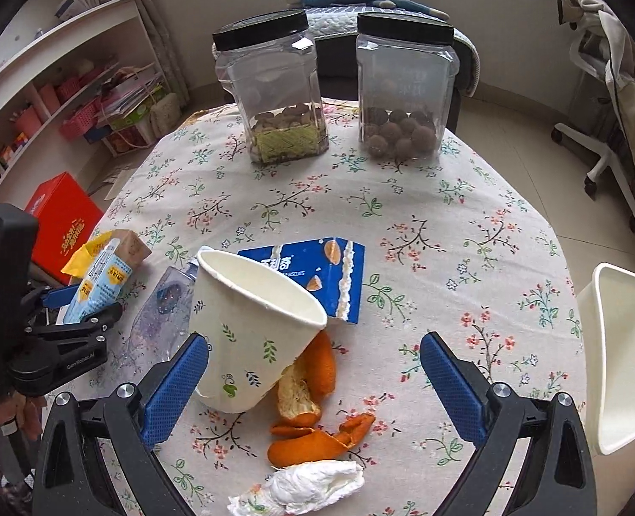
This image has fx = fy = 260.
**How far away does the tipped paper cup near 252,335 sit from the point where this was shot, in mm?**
About 115 mm from the camera.

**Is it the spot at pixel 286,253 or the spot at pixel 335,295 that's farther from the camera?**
The spot at pixel 286,253, it's more distant.

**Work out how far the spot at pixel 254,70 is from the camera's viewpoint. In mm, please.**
It's 185 mm away.

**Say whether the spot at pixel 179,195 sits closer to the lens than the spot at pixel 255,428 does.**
no

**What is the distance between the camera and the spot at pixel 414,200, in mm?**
Close to 231 mm.

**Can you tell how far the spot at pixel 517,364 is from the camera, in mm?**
Somewhere near 145 mm.

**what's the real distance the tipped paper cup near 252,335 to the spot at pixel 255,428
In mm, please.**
91 mm or so.

